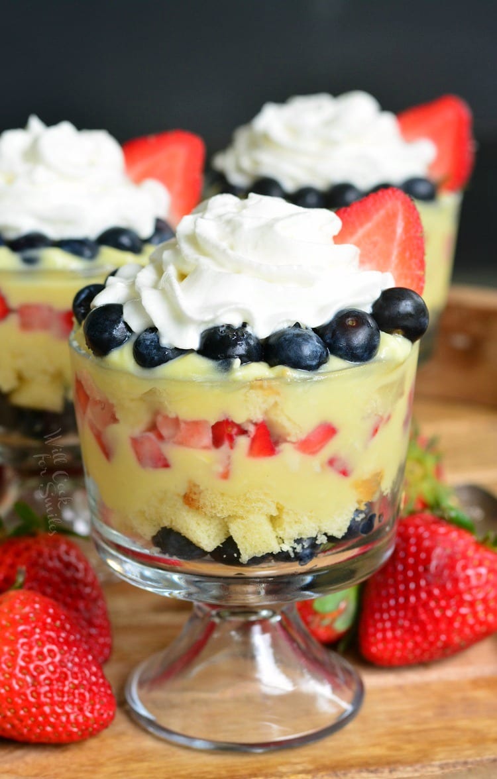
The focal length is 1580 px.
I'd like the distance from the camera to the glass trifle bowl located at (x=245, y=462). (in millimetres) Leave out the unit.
392
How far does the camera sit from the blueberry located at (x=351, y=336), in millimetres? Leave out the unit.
392
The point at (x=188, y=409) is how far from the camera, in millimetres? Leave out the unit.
389
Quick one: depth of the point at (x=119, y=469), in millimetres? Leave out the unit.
411
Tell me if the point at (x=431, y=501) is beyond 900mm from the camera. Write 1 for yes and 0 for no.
0
